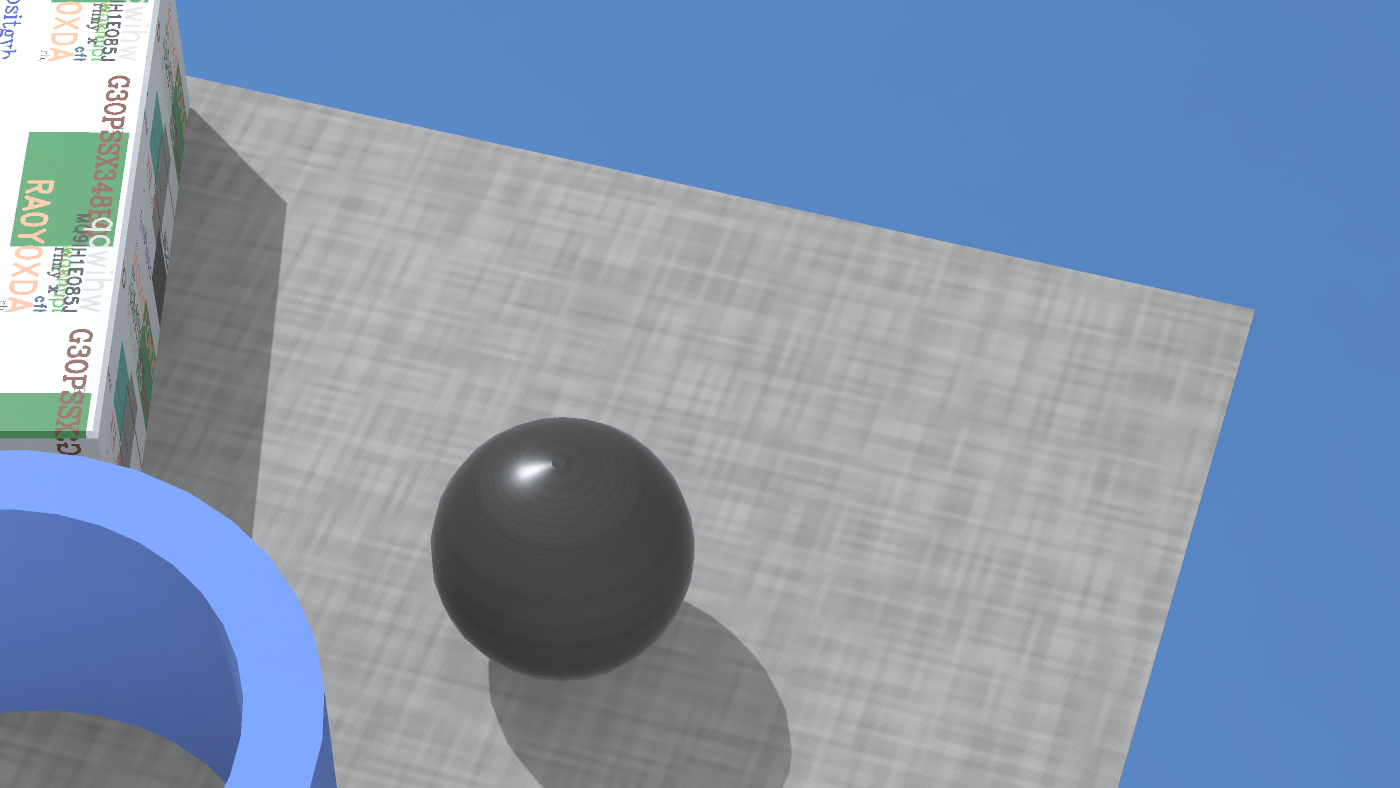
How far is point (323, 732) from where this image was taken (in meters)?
0.517

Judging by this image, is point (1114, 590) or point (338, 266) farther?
point (338, 266)

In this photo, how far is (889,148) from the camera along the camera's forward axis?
158.9 cm

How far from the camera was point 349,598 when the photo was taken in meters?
0.592

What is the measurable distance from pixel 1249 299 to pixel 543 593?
101.0 centimetres

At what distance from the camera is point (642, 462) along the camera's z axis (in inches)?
22.21

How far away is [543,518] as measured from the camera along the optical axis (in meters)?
0.554

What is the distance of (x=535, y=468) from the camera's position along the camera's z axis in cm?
55.8

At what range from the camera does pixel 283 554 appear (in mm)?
598

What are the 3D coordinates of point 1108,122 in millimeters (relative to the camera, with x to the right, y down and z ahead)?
(172, -114, 1598)

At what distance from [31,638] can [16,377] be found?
0.040 metres

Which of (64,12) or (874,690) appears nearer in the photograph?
(874,690)

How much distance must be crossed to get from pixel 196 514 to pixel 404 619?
0.189 feet

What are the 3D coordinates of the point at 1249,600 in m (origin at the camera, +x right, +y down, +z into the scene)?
(0.207, 0.078, 1.429)

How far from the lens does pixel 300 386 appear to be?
2.038 ft

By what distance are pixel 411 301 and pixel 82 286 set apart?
0.223 ft

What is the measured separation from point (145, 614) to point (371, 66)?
3.564ft

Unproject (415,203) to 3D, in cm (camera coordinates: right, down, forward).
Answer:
(-4.9, -3.3, 64.9)

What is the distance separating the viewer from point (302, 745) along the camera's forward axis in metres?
0.514

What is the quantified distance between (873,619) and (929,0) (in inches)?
42.59

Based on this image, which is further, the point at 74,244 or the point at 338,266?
the point at 338,266
